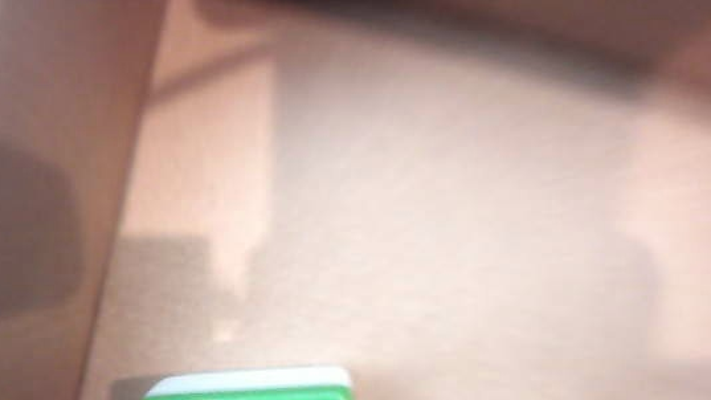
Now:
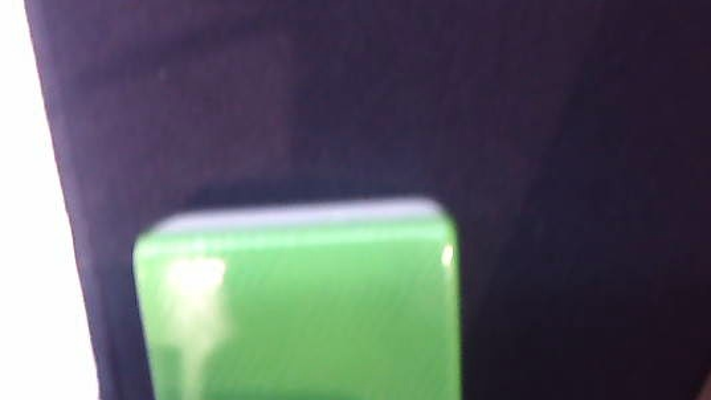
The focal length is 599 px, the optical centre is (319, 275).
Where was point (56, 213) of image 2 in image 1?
out of view
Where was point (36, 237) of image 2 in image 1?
out of view
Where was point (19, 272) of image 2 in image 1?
out of view
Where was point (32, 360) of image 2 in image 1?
out of view
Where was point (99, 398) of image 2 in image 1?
out of view
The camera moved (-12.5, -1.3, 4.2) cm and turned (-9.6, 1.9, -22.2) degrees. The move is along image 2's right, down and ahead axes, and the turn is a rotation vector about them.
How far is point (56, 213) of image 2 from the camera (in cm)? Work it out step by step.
In image 1: out of view, so can't triangulate
Estimated depth: about 10.4 cm
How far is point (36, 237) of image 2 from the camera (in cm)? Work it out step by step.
In image 1: out of view, so can't triangulate
Estimated depth: about 10.6 cm
